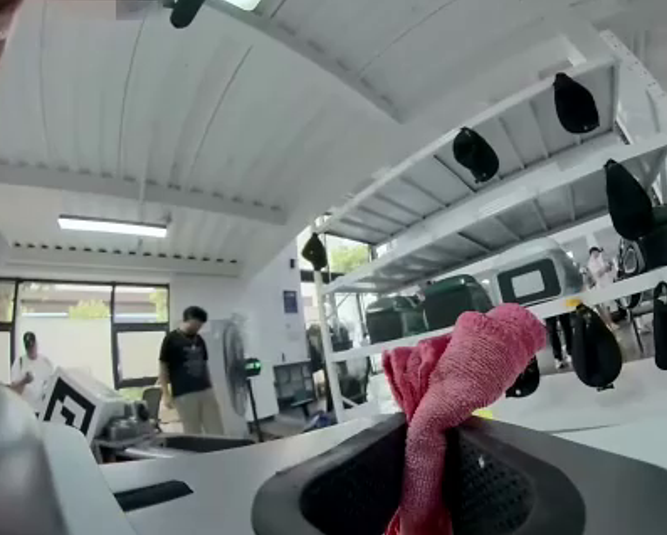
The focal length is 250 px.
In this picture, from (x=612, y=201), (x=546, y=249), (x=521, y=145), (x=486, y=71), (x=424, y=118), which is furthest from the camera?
(x=424, y=118)

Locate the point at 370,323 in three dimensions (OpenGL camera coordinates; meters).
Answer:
(0.198, -0.315, -1.402)

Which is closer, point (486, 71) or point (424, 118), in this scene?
point (486, 71)

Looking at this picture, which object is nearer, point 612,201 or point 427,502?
point 427,502

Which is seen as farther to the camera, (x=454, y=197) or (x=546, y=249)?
(x=454, y=197)

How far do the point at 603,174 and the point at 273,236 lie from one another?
3726 mm

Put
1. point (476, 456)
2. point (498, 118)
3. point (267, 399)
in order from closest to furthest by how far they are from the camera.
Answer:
point (476, 456), point (498, 118), point (267, 399)

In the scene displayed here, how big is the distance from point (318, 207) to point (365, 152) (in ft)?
2.879

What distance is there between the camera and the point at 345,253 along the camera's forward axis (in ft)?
16.754

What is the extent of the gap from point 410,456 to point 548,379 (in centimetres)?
139.9

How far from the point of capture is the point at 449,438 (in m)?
0.075

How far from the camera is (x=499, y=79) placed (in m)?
1.310

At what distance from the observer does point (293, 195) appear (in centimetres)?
317.9

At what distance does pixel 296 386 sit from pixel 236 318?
1562 millimetres

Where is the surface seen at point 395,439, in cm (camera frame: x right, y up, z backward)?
(2.0, -6.6, -8.3)

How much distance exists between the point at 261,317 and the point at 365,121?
12.239 feet

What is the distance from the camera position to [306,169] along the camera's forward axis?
8.966 ft

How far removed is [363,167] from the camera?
2.405 meters

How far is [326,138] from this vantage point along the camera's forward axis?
92.05 inches

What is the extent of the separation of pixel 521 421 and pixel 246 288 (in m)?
4.776

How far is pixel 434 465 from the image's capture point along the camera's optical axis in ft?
0.241

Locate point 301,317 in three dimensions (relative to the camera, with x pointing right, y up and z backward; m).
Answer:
(-0.656, -0.975, -5.203)

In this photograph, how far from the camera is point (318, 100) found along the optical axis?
1.934 metres
